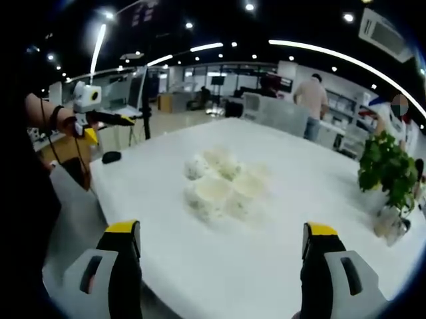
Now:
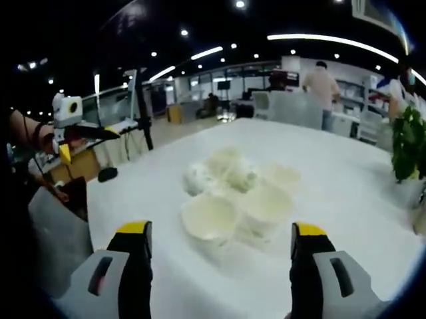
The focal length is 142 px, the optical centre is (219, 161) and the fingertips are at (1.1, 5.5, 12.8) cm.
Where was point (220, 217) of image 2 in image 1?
[219, 191]
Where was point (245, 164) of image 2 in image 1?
[234, 159]
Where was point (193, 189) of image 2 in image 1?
[193, 174]
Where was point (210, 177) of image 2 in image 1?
[207, 167]
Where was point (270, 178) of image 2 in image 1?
[253, 172]
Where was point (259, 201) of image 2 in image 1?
[243, 184]
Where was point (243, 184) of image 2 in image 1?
[231, 174]
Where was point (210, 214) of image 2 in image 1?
[212, 189]
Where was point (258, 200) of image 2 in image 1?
[243, 183]
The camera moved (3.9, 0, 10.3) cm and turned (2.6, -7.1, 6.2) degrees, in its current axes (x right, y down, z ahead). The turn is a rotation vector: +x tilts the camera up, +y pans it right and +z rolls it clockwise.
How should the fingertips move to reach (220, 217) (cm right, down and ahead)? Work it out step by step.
Match in image 1: (219, 191)
Lens distortion: small
With the camera's turn undone = (219, 191) rotated by (-2.6, 7.1, -6.2) degrees = (240, 197)
Shift in x = 240 - 220 = 20 px
Pixels from centre = 240 - 219 = 21 px
Depth = (focal length * move right - pixels from centre * move ahead) / shift = (142 * 3.9 - 21 * 10.3) / 20 = (553.8 - 216.3) / 20 = 337.5 / 20 = 16.9 cm
Right of the camera ≈ 0.1 cm
Down from the camera ≈ 7.0 cm
Offset = (right, down, depth) - fingertips = (0.1, 7.0, 16.9) - (1.1, 5.5, 12.8) = (-1.0, 1.5, 4.1) cm
Between the fingers? no
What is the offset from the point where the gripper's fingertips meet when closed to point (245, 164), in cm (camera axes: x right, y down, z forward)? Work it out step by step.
Match in image 1: (234, 159)
Lens distortion: small
With the camera's turn undone = (234, 159) rotated by (-2.6, 7.1, -6.2) degrees = (252, 163)
Shift in x = 252 - 245 = 7 px, too small to triangulate
Estimated depth ≈ 31.4 cm
Right of the camera = (x - centre x) * depth / focal length = (245 - 219) * 31.4 / 142 = 5.7 cm
Down from the camera = (y - centre y) * depth / focal length = (164 - 161) * 31.4 / 142 = 0.7 cm
Offset = (right, down, depth) - fingertips = (5.7, 0.7, 31.4) - (1.1, 5.5, 12.8) = (4.6, -4.8, 18.6) cm
Between the fingers? no
